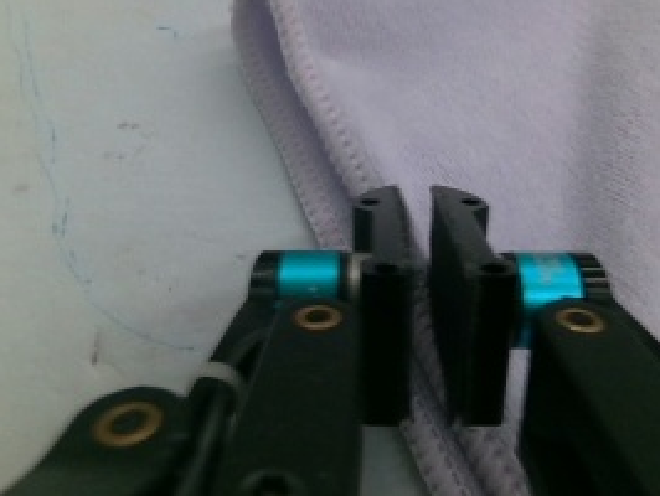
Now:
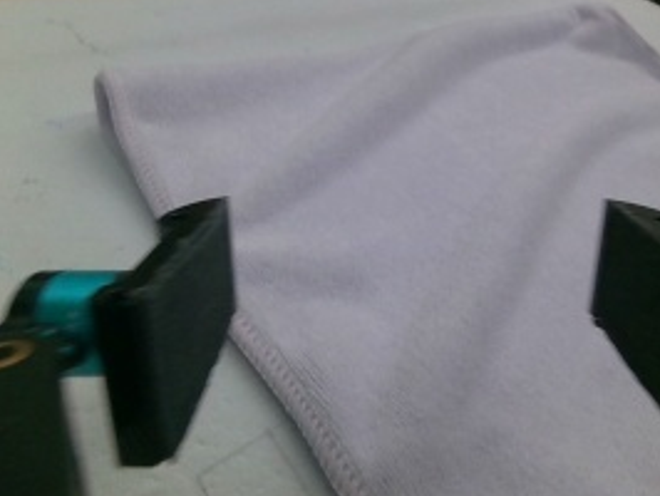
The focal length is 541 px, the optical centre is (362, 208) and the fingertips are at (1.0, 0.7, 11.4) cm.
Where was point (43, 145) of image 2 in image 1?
[151, 65]
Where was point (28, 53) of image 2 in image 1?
out of view
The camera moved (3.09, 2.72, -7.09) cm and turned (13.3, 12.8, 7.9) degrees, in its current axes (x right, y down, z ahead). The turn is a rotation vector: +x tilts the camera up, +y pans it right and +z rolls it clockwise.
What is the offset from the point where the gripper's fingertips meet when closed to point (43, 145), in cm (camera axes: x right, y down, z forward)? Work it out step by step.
Match in image 1: (151, 65)
Lens distortion: small
Corrected for the turn = (151, 65) rotated by (-13.3, -12.8, -7.9) degrees = (-7, 226)
Parallax in y = 226 - 145 = 81 px
Pixels from centre = 226 - 208 = 18 px
Depth = (focal length * move down - pixels from centre * move ahead) / parallax = (541 * 2.72 - 18 * (-7.09)) / 81 = (1471.52 - (-127.62)) / 81 = 1599.14 / 81 = 19.7 cm
Right of the camera = (x - centre x) * depth / focal length = (43 - 362) * 19.7 / 541 = -11.6 cm
Down from the camera = (y - centre y) * depth / focal length = (145 - 208) * 19.7 / 541 = -2.3 cm
From the fingertips = (right, down, depth) - fingertips = (-11.6, -2.3, 19.7) - (1.0, 0.7, 11.4) = (-12.6, -3.0, 8.3) cm
Between the fingers? no
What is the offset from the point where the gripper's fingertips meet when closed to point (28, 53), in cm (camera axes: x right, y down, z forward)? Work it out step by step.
Match in image 1: out of view, so can't triangulate
Estimated depth ~ 24.0 cm
Right of the camera ~ -15.0 cm
Down from the camera ~ -7.0 cm
From the fingertips = (right, down, depth) - fingertips = (-15.0, -7.0, 24.0) - (1.0, 0.7, 11.4) = (-16.0, -7.7, 12.6) cm
Between the fingers? no
